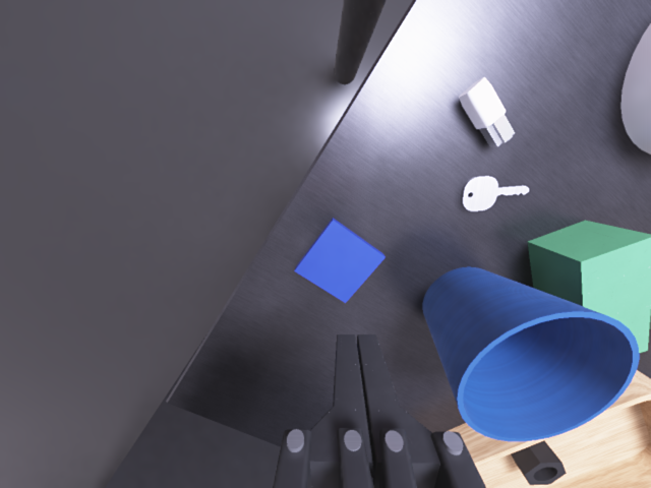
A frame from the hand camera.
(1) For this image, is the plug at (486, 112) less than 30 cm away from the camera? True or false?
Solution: true
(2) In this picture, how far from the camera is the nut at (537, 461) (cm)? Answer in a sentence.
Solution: In this image, the depth of the nut at (537, 461) is roughly 23.3 cm.
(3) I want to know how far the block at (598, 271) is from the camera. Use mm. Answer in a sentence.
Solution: From the viewpoint of this photo, the block at (598, 271) is 141 mm away.
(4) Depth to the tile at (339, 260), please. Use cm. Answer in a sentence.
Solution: From where the picture was taken, the tile at (339, 260) is about 16.8 cm away.
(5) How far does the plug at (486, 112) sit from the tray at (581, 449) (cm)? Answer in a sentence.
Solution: The plug at (486, 112) lies at a distance from the tray at (581, 449) of about 38.7 cm.
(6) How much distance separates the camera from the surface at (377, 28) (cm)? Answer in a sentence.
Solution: Looking through the camera, the surface at (377, 28) is about 85.3 cm away.
